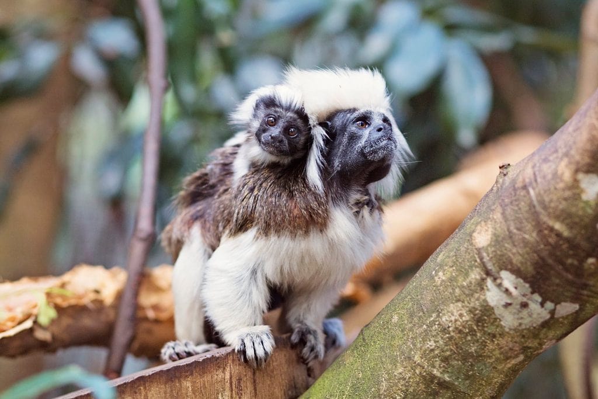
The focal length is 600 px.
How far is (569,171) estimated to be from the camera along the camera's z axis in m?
1.01

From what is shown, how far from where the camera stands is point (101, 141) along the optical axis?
17.2 ft

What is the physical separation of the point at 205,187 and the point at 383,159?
0.76m

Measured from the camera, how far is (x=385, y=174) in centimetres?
189

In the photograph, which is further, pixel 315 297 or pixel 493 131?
pixel 493 131

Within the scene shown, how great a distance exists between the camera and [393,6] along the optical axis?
3420 millimetres

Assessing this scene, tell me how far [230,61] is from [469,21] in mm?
1409

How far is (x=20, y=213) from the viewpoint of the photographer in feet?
13.3

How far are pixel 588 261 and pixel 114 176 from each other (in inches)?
115

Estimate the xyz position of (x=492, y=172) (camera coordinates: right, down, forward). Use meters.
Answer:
(1.10, -0.15, 3.40)

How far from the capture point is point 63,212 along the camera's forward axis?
161 inches

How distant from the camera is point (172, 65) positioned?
3.11 meters

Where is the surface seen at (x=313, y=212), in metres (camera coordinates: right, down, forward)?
(0.04, 0.04, 1.73)

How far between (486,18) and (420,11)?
48cm

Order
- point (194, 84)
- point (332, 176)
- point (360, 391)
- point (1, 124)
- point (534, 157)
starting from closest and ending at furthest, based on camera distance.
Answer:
point (534, 157) < point (360, 391) < point (332, 176) < point (194, 84) < point (1, 124)

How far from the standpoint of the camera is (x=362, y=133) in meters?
1.79

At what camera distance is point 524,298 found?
3.67 feet

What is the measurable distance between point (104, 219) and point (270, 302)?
3.16m

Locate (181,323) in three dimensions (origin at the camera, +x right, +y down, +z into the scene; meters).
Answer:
(-0.42, 0.44, 2.11)

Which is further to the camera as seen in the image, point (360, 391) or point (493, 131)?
point (493, 131)

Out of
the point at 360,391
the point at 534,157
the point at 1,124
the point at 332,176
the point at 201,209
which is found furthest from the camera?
the point at 1,124

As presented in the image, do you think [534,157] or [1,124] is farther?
[1,124]

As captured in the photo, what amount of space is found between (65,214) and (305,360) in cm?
279
